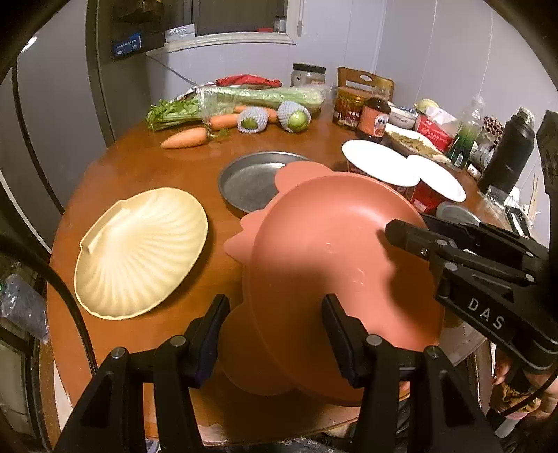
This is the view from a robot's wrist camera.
Has the wooden table at (139,167) got more than 23 centimetres of space between it and the camera? -> yes
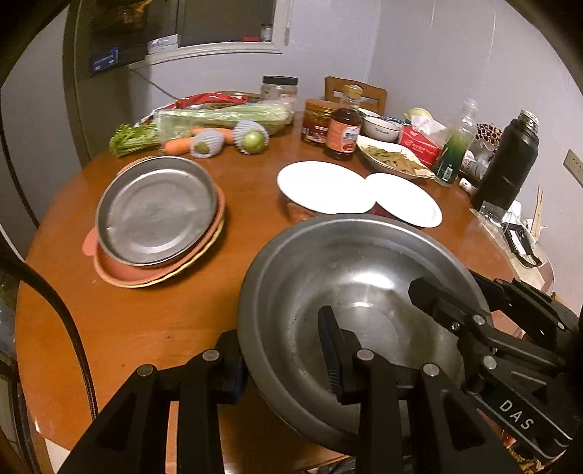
Has the wooden table at (153,328) got more than 10 centimetres of space between it and the camera? -> yes
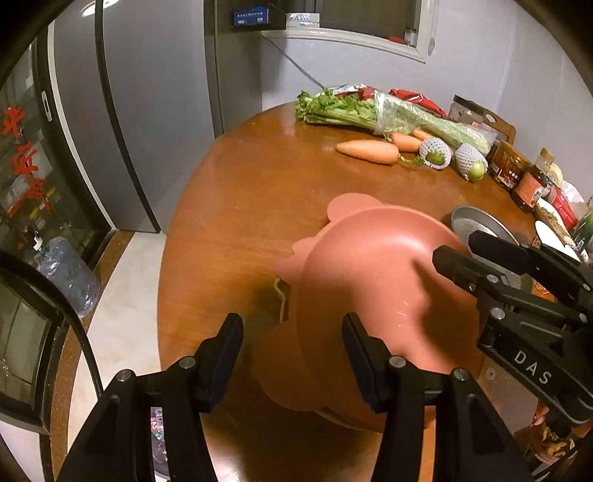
Has the pink bowl at (371,282) got more than 40 centimetres of space between it and the camera? -> no
